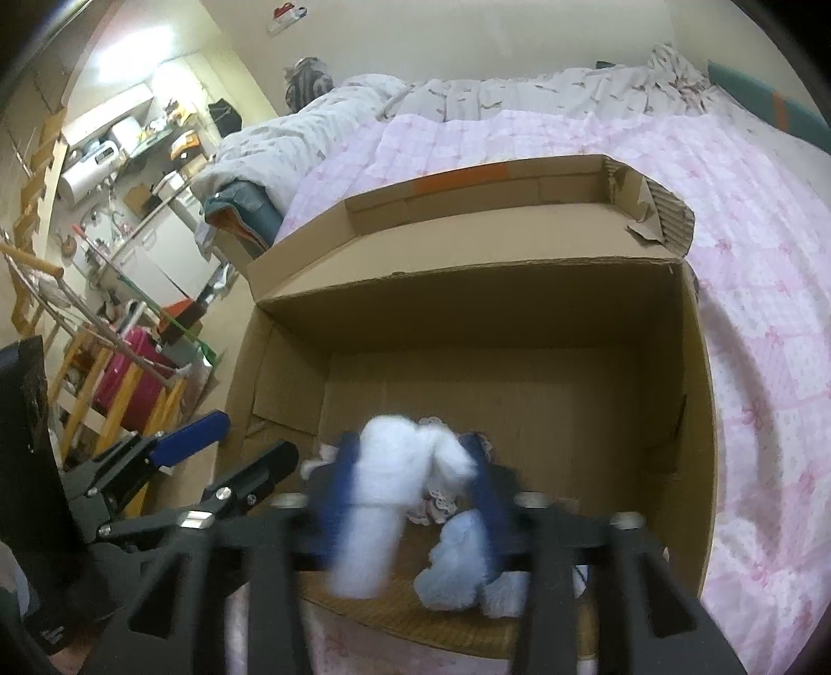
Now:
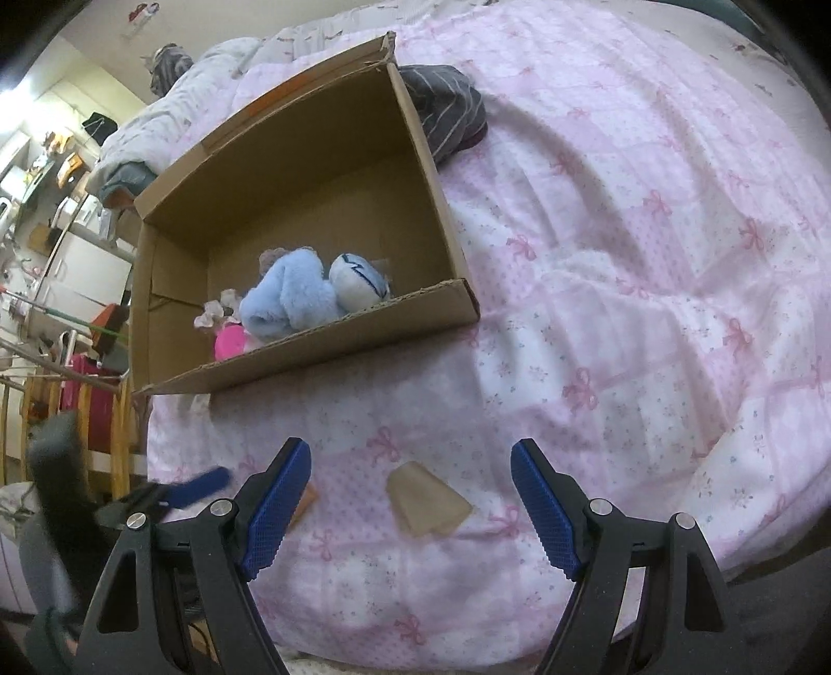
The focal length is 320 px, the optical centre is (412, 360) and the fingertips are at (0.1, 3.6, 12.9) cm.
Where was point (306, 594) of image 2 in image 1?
out of view
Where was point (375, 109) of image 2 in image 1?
[636, 302]
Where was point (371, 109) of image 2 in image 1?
[631, 301]
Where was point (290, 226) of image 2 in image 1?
[456, 388]
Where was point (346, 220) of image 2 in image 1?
[534, 417]
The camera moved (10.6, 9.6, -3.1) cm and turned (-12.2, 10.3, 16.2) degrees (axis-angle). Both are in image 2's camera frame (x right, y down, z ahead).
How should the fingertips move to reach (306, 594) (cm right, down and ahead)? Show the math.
In image 1: out of view, so can't triangulate
Estimated depth ≈ 17.3 cm
Right of the camera ≈ -7.6 cm
Down from the camera ≈ 16.7 cm
From the fingertips = (right, down, depth) - fingertips = (-7.6, 16.7, 17.3) - (0.1, 3.6, 12.9) = (-7.7, 13.1, 4.4) cm
If I closed now, would that point be between the fingertips? no
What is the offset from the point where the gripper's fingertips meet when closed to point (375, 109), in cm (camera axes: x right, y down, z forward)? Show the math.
In image 1: (636, 302)
Lens distortion: too large to triangulate
Estimated depth ≈ 18.9 cm
Right of the camera ≈ -2.9 cm
Down from the camera ≈ -19.3 cm
From the fingertips = (right, down, depth) - fingertips = (-2.9, -19.3, 18.9) - (0.1, 3.6, 12.9) = (-3.0, -22.9, 6.0) cm
If I closed now, would that point be between the fingertips? no
